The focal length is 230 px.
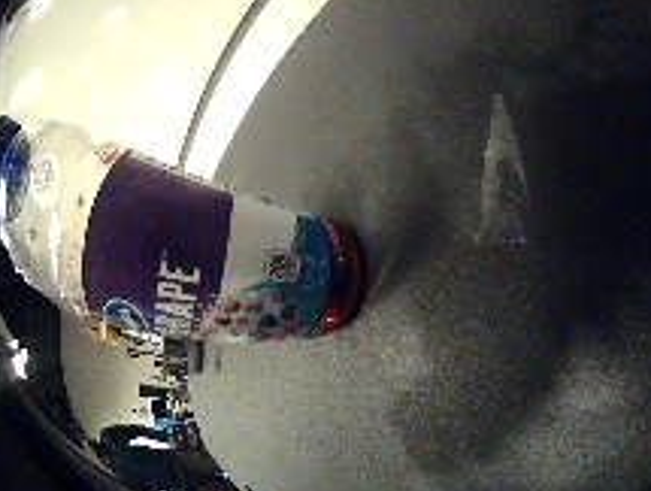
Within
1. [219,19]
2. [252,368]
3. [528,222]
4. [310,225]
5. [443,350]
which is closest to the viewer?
[528,222]

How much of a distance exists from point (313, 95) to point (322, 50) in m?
0.11

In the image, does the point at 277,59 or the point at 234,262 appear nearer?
the point at 234,262

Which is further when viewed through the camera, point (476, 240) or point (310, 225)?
point (310, 225)

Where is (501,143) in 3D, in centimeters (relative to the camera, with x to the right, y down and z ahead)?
(6.8, -3.6, 6.7)

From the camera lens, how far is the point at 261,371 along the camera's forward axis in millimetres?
194

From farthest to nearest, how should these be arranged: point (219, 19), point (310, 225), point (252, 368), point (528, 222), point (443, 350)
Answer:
1. point (219, 19)
2. point (252, 368)
3. point (310, 225)
4. point (443, 350)
5. point (528, 222)

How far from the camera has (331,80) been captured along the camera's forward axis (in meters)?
0.20

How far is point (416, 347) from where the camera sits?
89 millimetres

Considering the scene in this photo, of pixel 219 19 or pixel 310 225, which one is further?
pixel 219 19

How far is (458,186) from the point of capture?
0.08 m

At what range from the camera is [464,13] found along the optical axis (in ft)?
0.26

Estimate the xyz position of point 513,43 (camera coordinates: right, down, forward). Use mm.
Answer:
(87, -91, 57)

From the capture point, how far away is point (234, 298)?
78 mm

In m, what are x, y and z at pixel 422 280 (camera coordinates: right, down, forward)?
(0.039, 0.016, 0.092)

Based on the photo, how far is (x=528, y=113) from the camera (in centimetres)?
5.6

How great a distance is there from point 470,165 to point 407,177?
0.03m

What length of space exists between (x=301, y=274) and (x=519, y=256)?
3.12 inches

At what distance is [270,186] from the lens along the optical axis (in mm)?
258

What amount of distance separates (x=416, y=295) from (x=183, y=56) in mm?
809

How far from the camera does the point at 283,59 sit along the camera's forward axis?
497 mm

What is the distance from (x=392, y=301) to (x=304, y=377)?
87 millimetres

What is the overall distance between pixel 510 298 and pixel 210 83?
0.83 m
